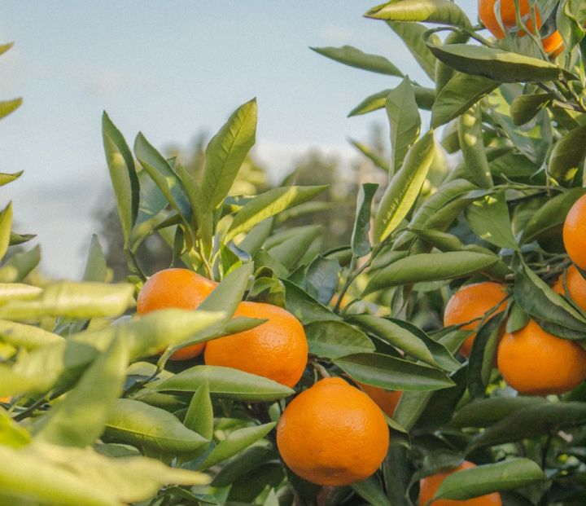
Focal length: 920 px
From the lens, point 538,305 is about 623 mm away.
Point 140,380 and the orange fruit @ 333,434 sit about 127 mm from each other.
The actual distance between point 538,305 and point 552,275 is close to 58 mm.
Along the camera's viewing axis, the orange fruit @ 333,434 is 570 mm out.
